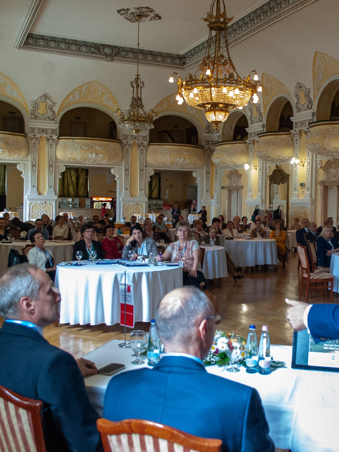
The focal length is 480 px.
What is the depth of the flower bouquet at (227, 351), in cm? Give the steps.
Endpoints: (210, 348), (244, 357)
Physical span ≈ 18.3 cm
Span in pixels = √((244 - 210)² + (357 - 348)²) = 35 px
Depth = focal length × physical span / span in pixels = 480 × 18.3 / 35 = 251.0 cm
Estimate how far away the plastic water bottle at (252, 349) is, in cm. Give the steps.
Endpoints: (253, 324), (250, 373)
Physical span ≈ 25.0 cm
Span in pixels = √((253 - 250)² + (373 - 324)²) = 49 px
Depth = focal length × physical span / span in pixels = 480 × 25.0 / 49 = 244.9 cm
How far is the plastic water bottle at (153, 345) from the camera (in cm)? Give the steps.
Endpoints: (154, 319), (154, 366)
Physical span ≈ 24.2 cm
Span in pixels = 366 - 319 = 47 px
Depth = focal length × physical span / span in pixels = 480 × 24.2 / 47 = 247.1 cm
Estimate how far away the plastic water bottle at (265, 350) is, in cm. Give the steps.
Endpoints: (263, 325), (264, 374)
Physical span ≈ 25.0 cm
Span in pixels = √((264 - 263)² + (374 - 325)²) = 49 px
Depth = focal length × physical span / span in pixels = 480 × 25.0 / 49 = 244.9 cm
